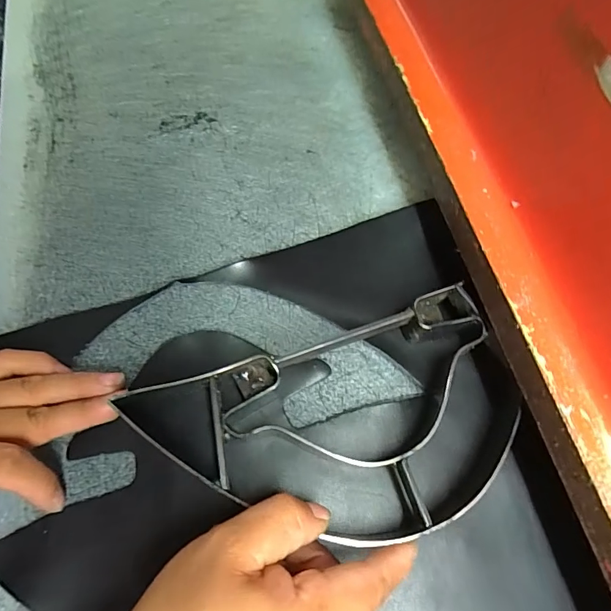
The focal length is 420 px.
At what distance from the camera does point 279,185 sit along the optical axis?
1.090 feet

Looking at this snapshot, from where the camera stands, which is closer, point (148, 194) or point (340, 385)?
point (340, 385)

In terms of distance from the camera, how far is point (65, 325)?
0.28 meters

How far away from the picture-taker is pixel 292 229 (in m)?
0.32

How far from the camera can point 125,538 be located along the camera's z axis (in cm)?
23.1

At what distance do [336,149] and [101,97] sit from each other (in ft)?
0.66

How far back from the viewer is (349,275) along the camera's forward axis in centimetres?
30.3

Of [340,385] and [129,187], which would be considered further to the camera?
[129,187]

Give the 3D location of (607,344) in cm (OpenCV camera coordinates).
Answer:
(14.7, 1.9, 20.3)

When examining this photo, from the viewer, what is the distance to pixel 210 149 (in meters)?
0.34

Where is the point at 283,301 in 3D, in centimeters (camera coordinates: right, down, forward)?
(-1.6, -0.3, 29.2)

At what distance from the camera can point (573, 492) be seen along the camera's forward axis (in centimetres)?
20.8

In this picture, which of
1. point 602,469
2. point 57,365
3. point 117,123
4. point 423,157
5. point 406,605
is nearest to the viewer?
point 602,469

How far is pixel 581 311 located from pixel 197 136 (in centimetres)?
29.9

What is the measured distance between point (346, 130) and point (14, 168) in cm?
26.5

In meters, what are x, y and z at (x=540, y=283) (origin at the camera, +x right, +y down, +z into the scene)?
(0.132, -0.013, 0.234)

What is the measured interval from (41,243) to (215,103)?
0.18 metres

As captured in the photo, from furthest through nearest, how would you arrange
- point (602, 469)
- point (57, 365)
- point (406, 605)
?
point (57, 365) → point (406, 605) → point (602, 469)

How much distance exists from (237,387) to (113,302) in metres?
0.11

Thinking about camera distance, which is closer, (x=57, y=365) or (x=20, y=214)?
(x=57, y=365)

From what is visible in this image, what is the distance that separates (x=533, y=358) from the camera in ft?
0.72

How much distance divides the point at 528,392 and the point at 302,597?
15.3 centimetres

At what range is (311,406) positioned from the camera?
26.6 cm
